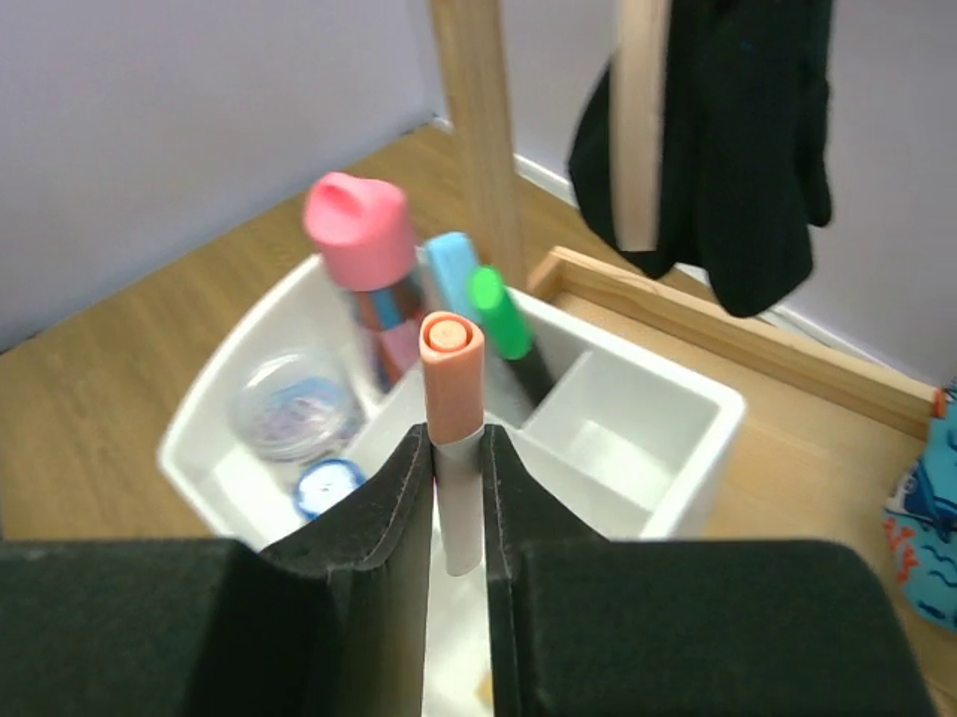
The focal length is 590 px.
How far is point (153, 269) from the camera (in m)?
0.83
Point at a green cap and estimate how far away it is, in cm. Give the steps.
Position in the image: (503, 321)
Edge pixels: (475, 272), (523, 356)
Span in pixels = √((523 - 475)² + (356 - 272)²) = 97 px
Actual span ≈ 4.1 cm
Distance from the camera = focal length × actual span / span in pixels = 590 × 4.1 / 97 = 24.9 cm
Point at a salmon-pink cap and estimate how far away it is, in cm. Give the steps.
Position in the image: (356, 223)
Edge pixels: (345, 173), (374, 288)
Span in pixels = √((374 - 345)² + (288 - 173)²) = 119 px
Actual span ≈ 4.8 cm
Distance from the camera = focal length × actual span / span in pixels = 590 × 4.8 / 119 = 23.8 cm
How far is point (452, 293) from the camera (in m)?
0.27
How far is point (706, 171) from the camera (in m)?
0.23
